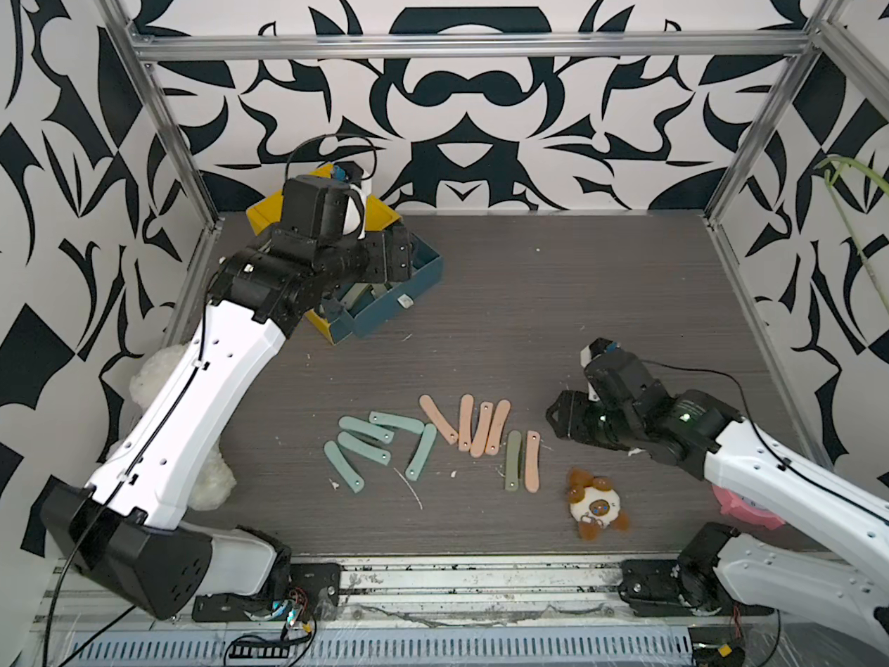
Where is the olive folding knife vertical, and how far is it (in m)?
(512, 479), 0.853 m
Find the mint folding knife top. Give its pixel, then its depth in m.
(414, 427), 0.908 m
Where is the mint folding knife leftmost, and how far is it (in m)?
(356, 483), 0.847 m
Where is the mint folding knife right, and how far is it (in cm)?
(422, 452), 88.0 cm
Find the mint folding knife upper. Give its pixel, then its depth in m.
(348, 423), 0.907 m
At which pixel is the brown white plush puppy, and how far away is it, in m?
(594, 504), 0.799 m
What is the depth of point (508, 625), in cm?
73.1
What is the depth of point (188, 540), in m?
0.432
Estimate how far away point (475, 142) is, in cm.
113.0
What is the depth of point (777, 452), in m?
0.517
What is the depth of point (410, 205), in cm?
125.6
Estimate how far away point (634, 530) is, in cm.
80.7
